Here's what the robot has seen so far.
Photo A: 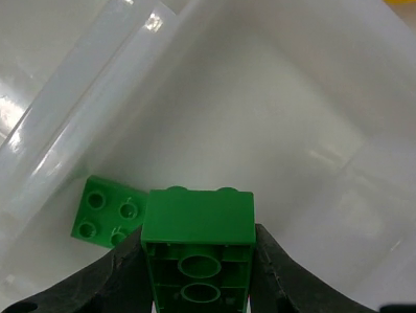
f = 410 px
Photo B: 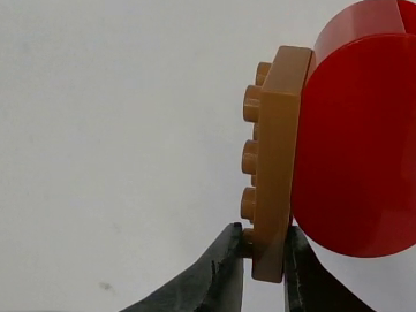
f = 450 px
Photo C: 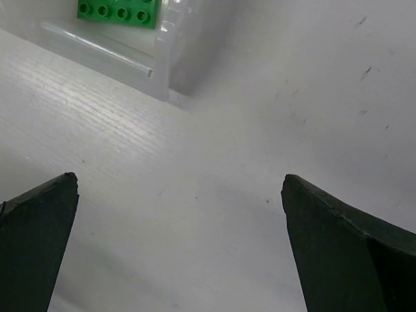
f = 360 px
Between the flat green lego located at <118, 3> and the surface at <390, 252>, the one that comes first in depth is the surface at <390, 252>.
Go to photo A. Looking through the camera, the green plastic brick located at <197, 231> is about 0.12 m away.
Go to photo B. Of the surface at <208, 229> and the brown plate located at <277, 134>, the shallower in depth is the brown plate located at <277, 134>.
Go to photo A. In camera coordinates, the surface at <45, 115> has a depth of 0.13 m.
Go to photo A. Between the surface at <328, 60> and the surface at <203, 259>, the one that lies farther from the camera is the surface at <328, 60>.
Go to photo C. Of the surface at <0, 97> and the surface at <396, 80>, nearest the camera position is the surface at <396, 80>.
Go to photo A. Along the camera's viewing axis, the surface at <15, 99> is 0.20 m out.
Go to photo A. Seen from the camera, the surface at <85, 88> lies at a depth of 0.13 m.
